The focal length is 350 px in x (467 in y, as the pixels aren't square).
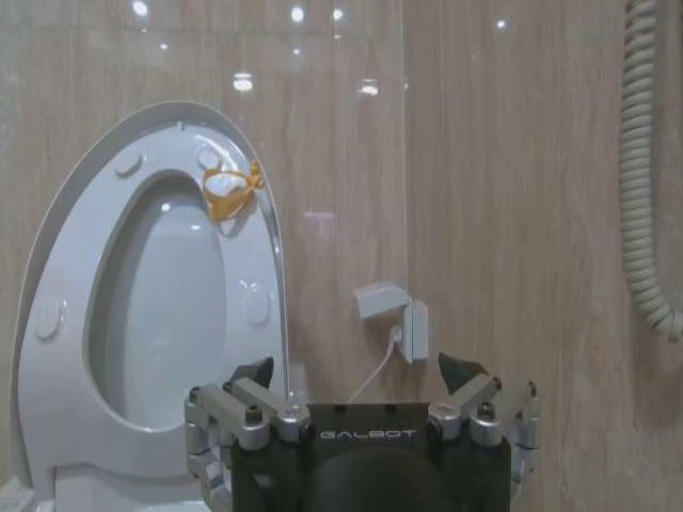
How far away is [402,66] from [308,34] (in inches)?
9.65

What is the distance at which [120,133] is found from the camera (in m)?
0.582

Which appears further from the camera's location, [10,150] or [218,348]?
[10,150]

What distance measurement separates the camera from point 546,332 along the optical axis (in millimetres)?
390

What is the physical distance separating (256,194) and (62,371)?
1.063 ft

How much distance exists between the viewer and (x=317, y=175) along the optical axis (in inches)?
33.53

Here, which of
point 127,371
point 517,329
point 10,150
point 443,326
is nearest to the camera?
point 517,329

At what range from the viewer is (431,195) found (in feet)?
2.430

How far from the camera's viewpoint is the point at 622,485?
299 mm

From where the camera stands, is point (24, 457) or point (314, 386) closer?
point (24, 457)

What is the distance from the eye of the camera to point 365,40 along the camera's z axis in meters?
0.876

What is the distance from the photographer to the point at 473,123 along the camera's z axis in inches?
21.79

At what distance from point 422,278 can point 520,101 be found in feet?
1.348

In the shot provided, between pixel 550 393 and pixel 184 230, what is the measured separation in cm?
55.8

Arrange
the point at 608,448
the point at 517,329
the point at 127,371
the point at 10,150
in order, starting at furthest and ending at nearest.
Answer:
the point at 10,150
the point at 127,371
the point at 517,329
the point at 608,448

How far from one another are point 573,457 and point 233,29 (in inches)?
36.16

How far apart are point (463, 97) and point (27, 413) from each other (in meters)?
0.741

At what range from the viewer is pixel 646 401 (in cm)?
27.7

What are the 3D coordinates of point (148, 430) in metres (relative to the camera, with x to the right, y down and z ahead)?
(-0.274, 0.174, 0.476)

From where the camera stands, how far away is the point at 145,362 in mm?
543

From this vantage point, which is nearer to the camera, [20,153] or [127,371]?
[127,371]

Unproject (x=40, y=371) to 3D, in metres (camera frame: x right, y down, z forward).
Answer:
(-0.419, 0.111, 0.468)

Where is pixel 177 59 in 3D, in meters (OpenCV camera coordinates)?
(-0.407, -0.370, 0.829)
